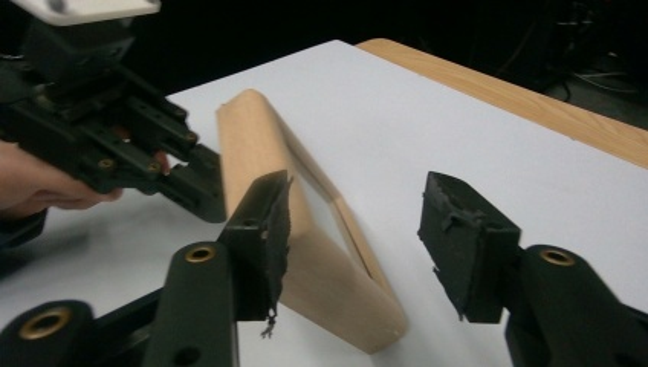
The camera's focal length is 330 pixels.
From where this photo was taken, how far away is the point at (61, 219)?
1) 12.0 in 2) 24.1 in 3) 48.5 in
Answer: 1
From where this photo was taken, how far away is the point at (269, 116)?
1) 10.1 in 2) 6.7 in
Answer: 2
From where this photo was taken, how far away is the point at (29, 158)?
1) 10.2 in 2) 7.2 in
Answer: 2
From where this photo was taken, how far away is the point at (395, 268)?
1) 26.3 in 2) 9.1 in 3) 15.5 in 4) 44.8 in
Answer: 2
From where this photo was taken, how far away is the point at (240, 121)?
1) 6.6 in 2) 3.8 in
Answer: 1
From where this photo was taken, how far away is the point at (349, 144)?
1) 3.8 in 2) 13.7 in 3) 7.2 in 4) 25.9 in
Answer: 2
